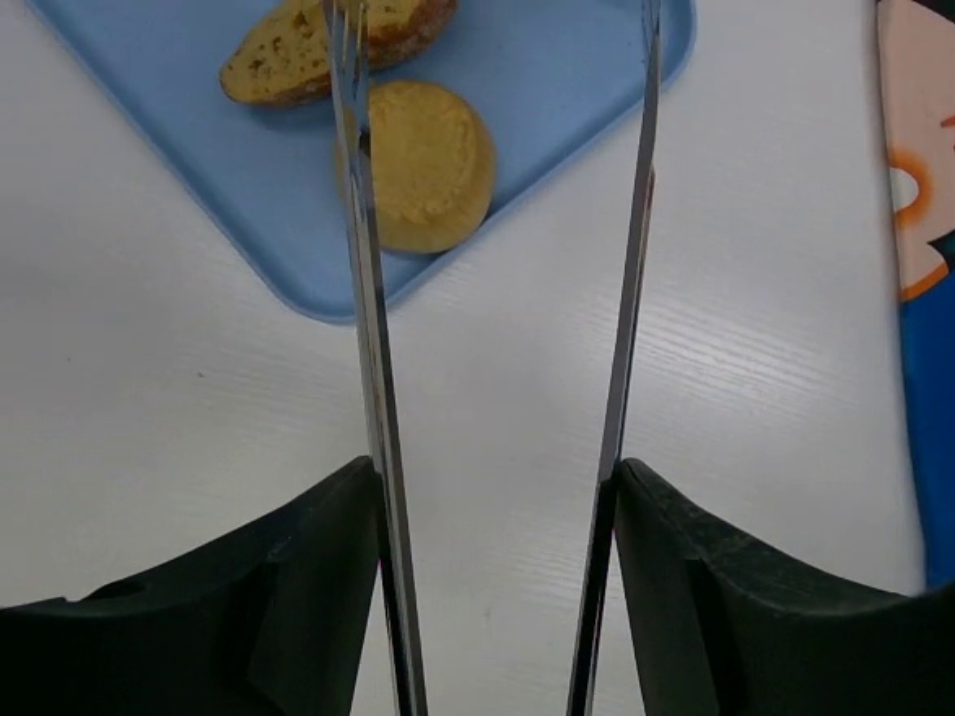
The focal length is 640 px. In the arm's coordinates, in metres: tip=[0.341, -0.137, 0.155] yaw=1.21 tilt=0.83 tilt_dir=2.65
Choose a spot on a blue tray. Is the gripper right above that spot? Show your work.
Blue tray: pixel (550, 72)
Spot straight below the gripper: (467, 414)
Gap right in the picture: about 0.037 m
Gap up in the picture: about 0.151 m
Picture right, in the arm's axes = (cos(yaw), sin(yaw)) = (cos(1.21), sin(1.21)) = (0.353, 0.936)
Picture up, in the arm's axes = (-sin(yaw), cos(yaw)) = (-0.936, 0.353)
Move = gap right * picture right + gap up * picture up = 0.037 * (0.353, 0.936) + 0.151 * (-0.936, 0.353) = (-0.128, 0.088) m
New position = tip + move = (0.341, -0.137) + (-0.128, 0.088) = (0.213, -0.049) m
Distance to move = sqrt((-0.128)^2 + 0.088^2) = 0.155 m
Lined up (within 0.02 m)? 0.155 >= 0.02, so no
